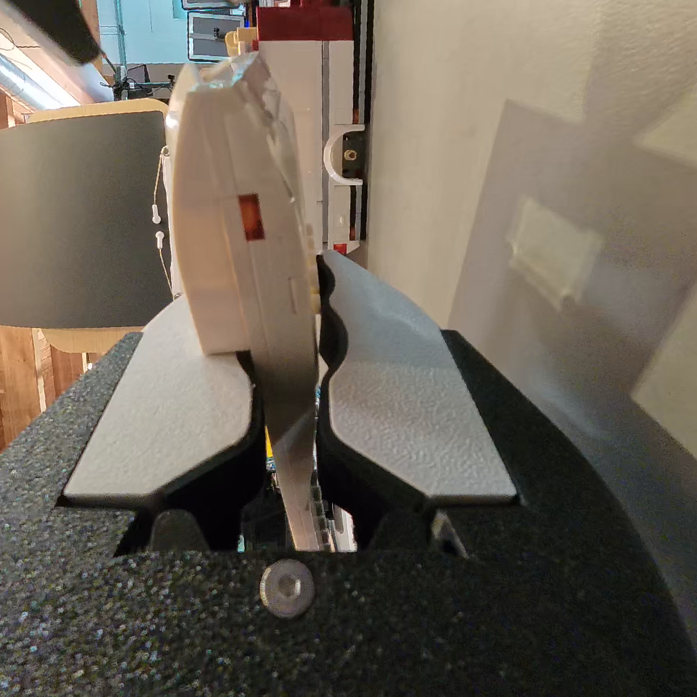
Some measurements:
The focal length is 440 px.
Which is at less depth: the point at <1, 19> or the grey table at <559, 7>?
grey table at <559, 7>

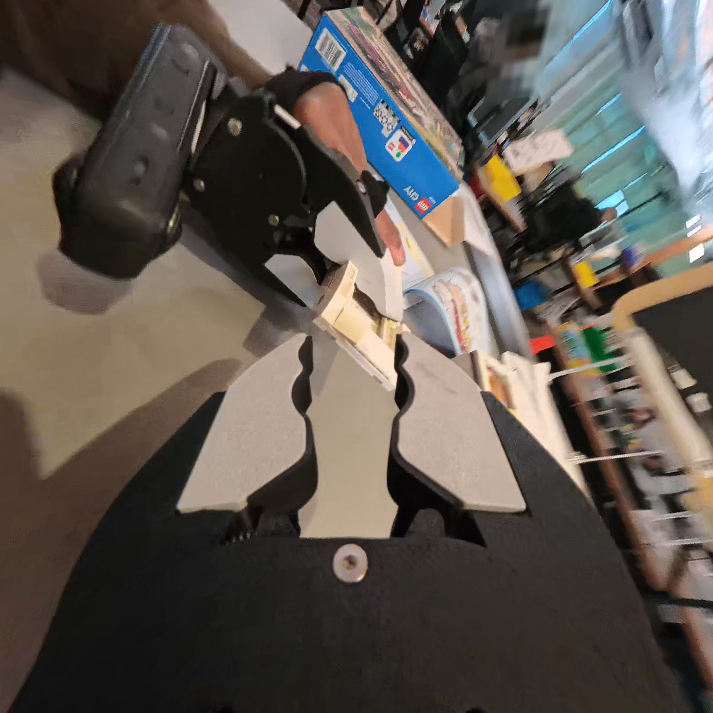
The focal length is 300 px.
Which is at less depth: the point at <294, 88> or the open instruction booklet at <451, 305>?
point at <294, 88>

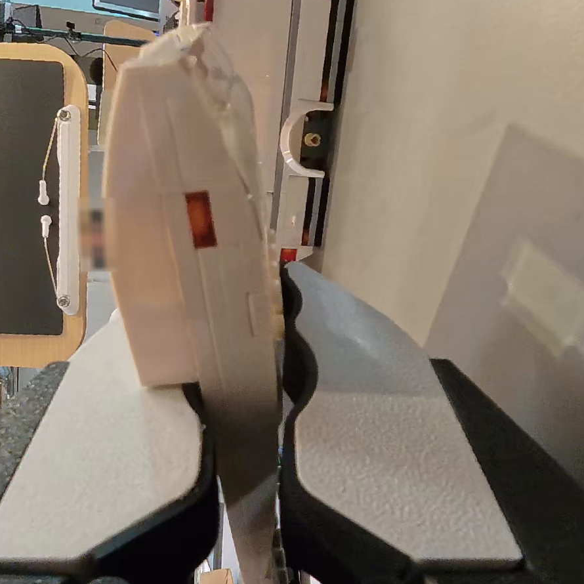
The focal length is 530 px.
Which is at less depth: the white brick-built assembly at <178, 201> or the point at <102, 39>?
white brick-built assembly at <178, 201>

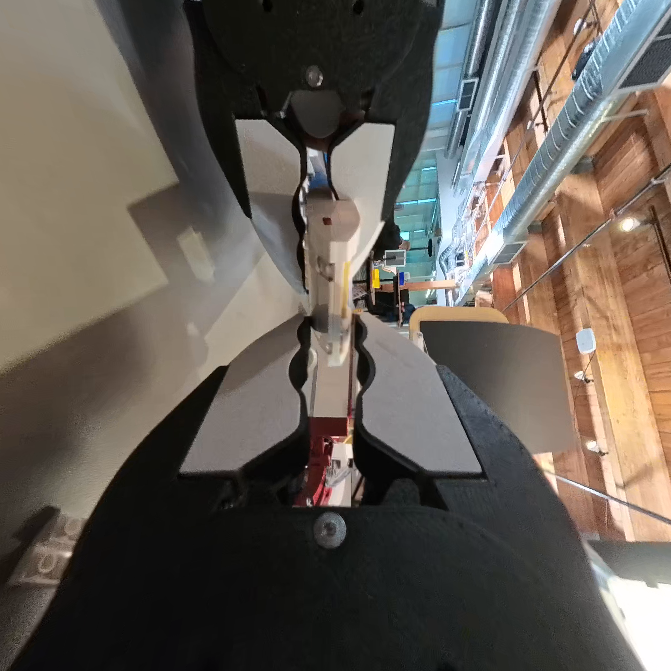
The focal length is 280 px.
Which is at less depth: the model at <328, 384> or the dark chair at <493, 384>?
model

